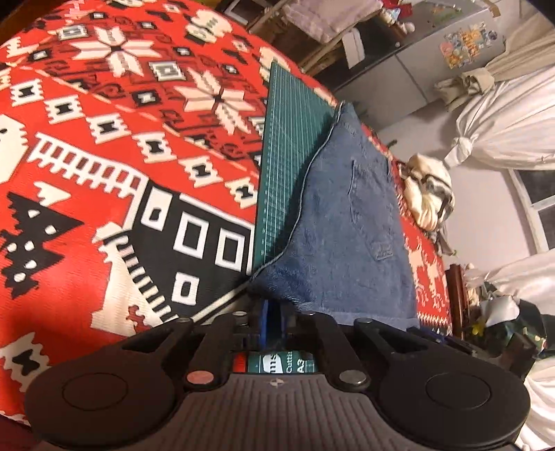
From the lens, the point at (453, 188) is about 129 centimetres away.
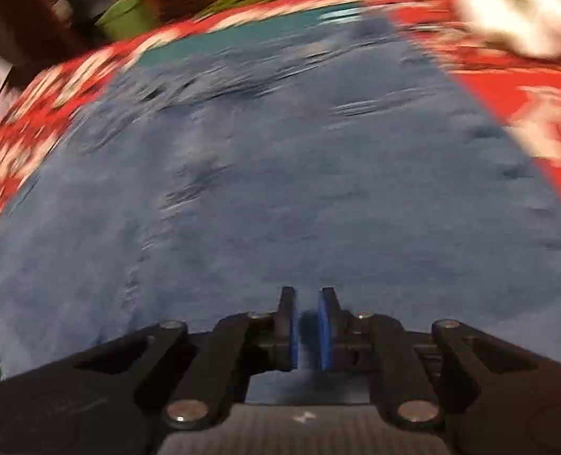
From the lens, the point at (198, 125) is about 29 centimetres away.
